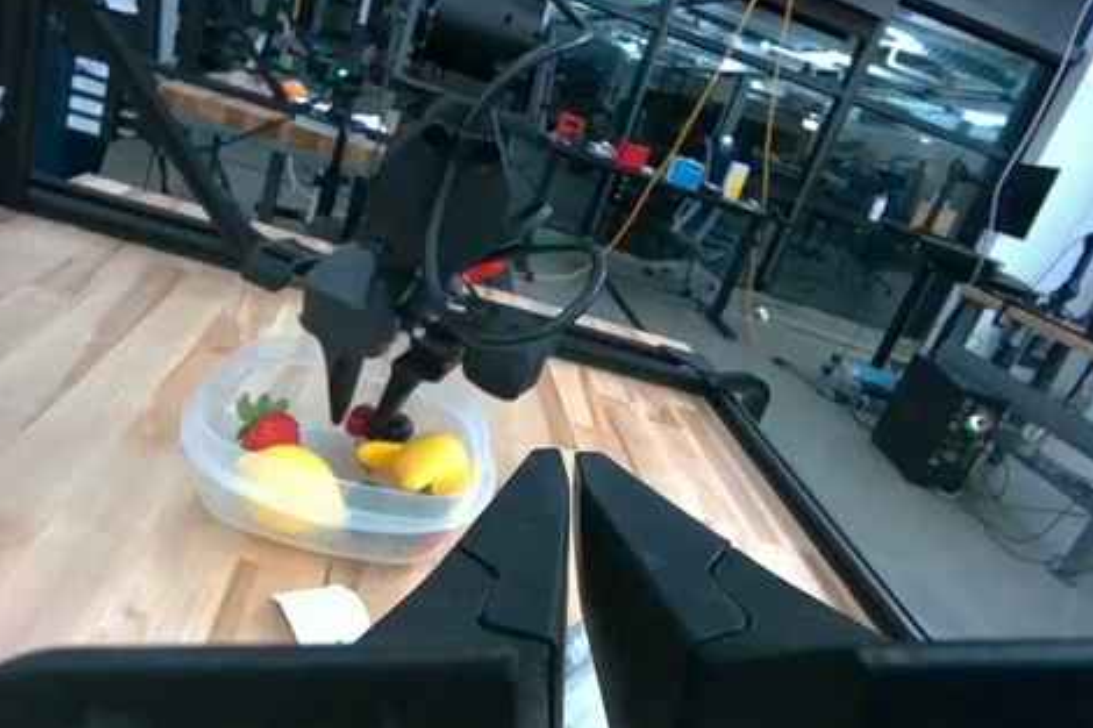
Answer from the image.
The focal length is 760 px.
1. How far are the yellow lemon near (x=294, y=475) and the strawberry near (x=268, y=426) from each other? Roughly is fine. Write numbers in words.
two inches
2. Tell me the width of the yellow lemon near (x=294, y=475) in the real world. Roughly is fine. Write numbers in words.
two inches
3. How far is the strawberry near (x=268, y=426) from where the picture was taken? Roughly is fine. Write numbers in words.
seventeen inches
